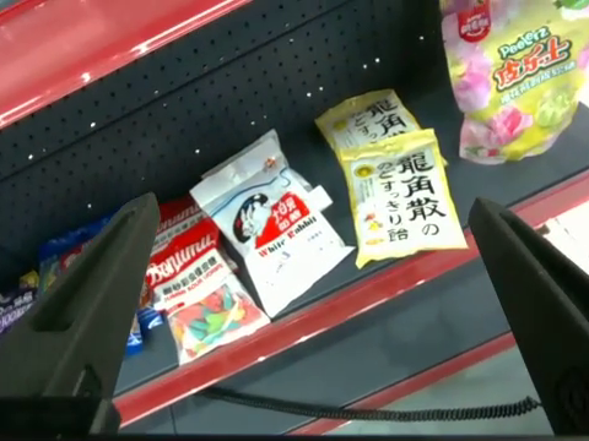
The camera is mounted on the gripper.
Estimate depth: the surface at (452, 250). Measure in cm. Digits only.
49.4

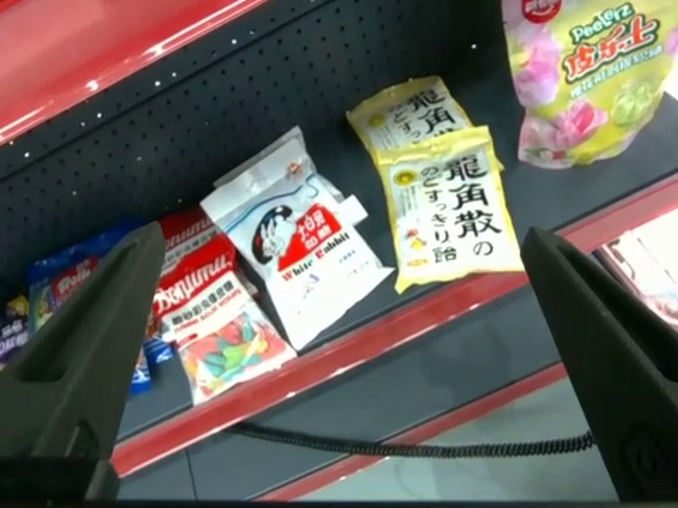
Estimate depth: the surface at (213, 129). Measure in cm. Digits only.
58.7

